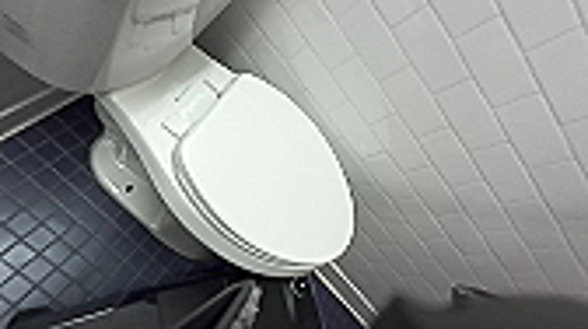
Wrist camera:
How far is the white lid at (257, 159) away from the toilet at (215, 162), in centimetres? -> 9.4 centimetres
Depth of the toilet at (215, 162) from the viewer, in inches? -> 22.0 inches
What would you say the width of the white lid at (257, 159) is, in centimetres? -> 40.6 centimetres
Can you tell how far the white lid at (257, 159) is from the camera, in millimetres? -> 622 millimetres
